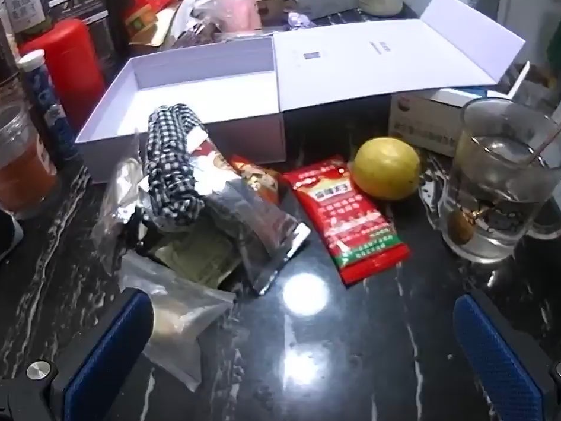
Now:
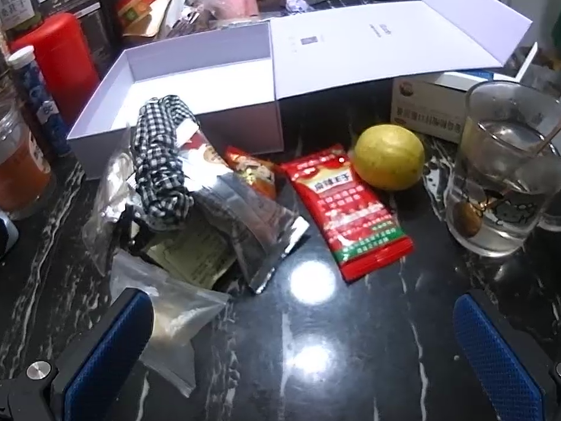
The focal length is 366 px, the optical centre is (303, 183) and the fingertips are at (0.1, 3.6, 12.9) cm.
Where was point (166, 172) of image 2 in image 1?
[179, 176]
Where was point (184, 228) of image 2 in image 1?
[192, 231]
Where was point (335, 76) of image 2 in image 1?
[336, 91]
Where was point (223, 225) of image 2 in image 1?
[230, 228]
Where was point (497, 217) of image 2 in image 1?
[489, 225]
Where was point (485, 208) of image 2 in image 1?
[478, 217]
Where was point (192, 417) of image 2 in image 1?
[197, 412]
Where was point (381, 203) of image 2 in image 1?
[379, 212]
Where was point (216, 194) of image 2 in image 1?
[225, 198]
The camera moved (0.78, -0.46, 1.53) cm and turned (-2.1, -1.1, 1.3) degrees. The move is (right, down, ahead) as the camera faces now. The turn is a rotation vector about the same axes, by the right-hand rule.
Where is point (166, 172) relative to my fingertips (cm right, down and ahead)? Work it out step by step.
Same point in image 1: (179, 176)
Lens distortion: too large to triangulate
Depth ≈ 21.0 cm
Right of the camera ≈ -8.3 cm
Down from the camera ≈ -0.7 cm
Offset = (right, down, depth) - fingertips = (-8.3, -0.7, 21.0) - (0.1, 3.6, 12.9) = (-8.4, -4.3, 8.1) cm
If I closed now, would that point be between the fingertips? no
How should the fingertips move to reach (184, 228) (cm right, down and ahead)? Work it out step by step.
Same point in image 1: (192, 231)
Lens distortion: small
Corrected for the turn = (192, 231) rotated by (2.1, 1.1, -1.3) degrees = (201, 220)
Shift in x = 201 - 184 = 17 px
Pixels from centre = 201 - 303 = -102 px
Depth = (focal length * move right - pixels from centre * move ahead) / shift = (366 * 0.78 - (-102) * 1.53) / 17 = (285.48 - (-156.06)) / 17 = 441.54 / 17 = 26.0 cm
Right of the camera ≈ -8.8 cm
Down from the camera ≈ 3.4 cm
Offset = (right, down, depth) - fingertips = (-8.8, 3.4, 26.0) - (0.1, 3.6, 12.9) = (-8.9, -0.2, 13.1) cm
If I closed now, would that point be between the fingertips? no
